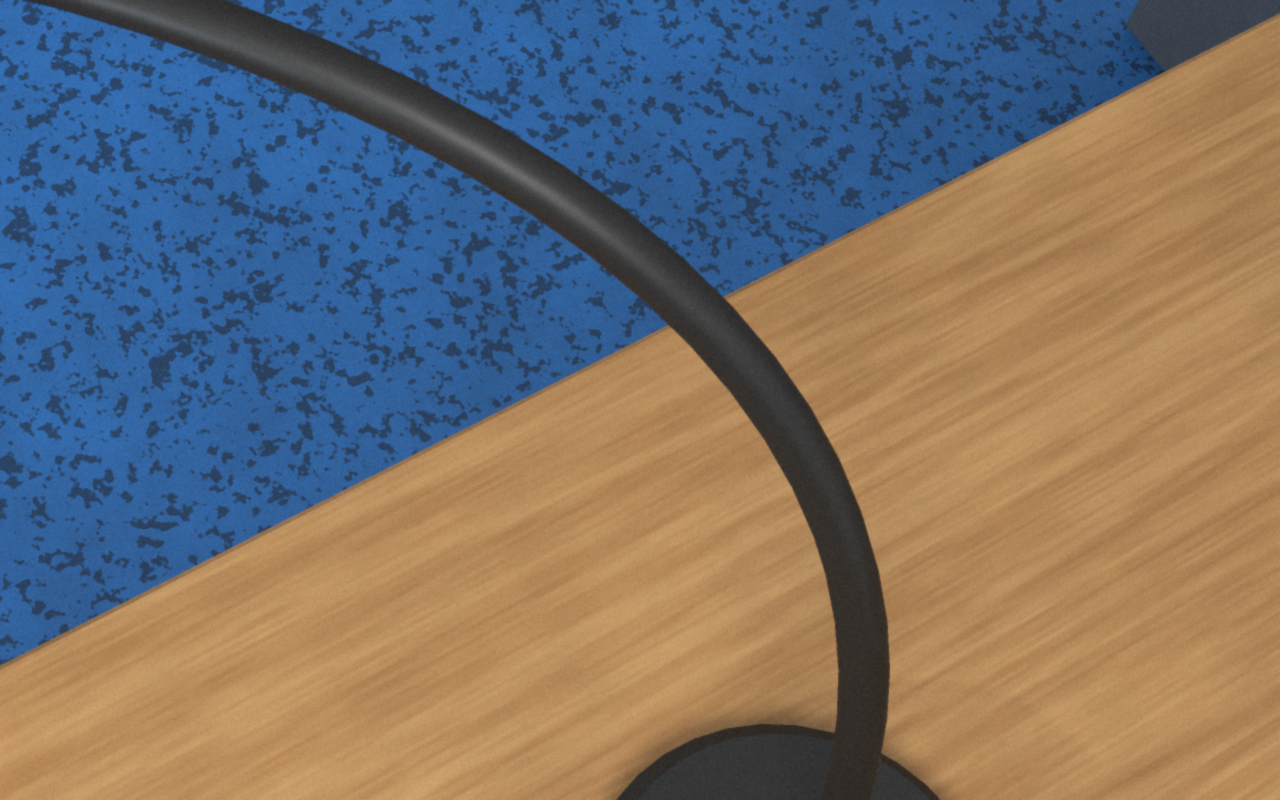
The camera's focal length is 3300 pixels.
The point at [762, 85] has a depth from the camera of 183 cm.
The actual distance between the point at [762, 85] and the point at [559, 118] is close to 12 cm.
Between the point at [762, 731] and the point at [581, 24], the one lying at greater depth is the point at [581, 24].
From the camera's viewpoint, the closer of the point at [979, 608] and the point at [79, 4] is the point at [79, 4].
